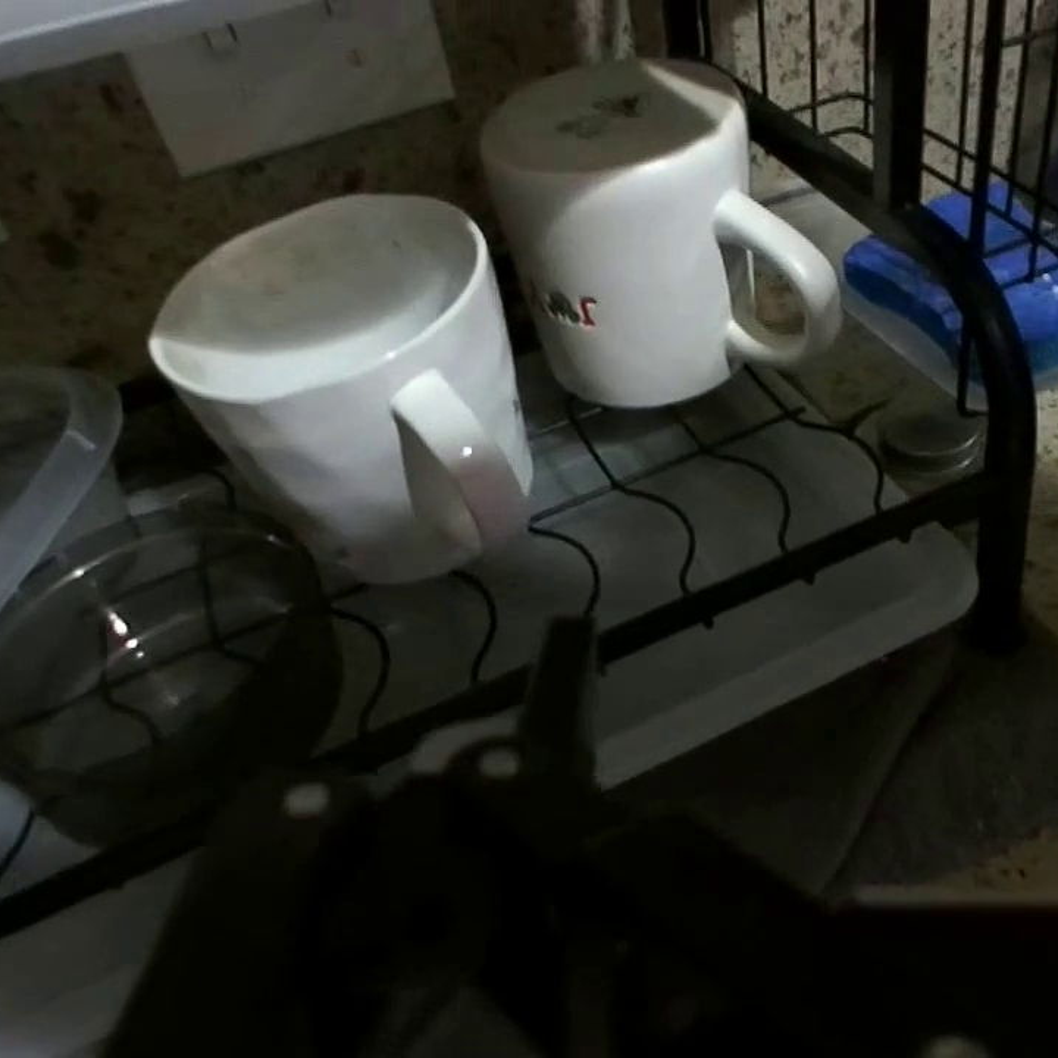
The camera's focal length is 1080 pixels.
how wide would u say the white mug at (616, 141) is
About 87 millimetres
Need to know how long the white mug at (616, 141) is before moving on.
About 127 millimetres
